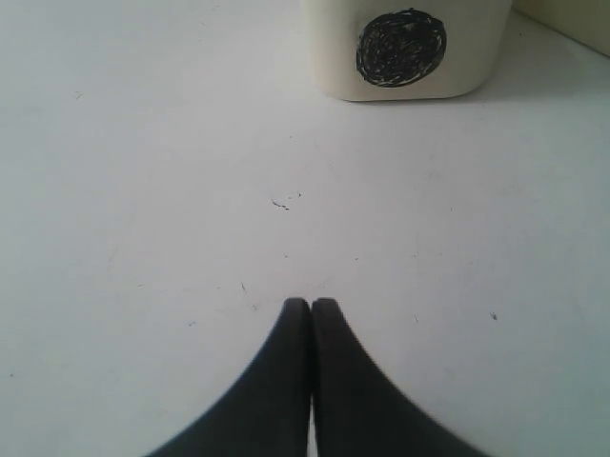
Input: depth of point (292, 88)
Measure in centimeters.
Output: 40.1 cm
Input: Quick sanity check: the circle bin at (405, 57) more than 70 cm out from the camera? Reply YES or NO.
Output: NO
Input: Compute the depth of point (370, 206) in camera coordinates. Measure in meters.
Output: 0.315 m
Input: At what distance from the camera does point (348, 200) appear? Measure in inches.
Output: 12.6 in
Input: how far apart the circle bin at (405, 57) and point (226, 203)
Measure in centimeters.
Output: 15.7 cm
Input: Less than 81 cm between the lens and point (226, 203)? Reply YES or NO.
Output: YES
